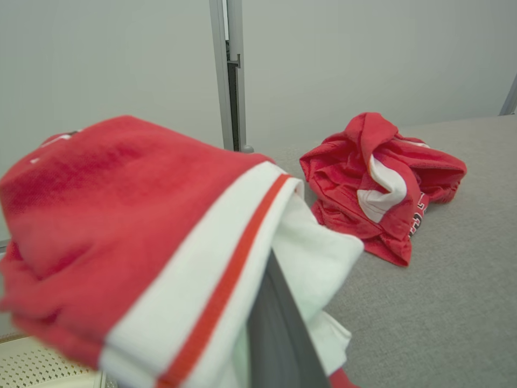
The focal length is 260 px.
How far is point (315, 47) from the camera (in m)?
0.709
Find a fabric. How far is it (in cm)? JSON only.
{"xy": [377, 174], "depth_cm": 25.6}
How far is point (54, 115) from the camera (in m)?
0.640
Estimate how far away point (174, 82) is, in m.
0.674
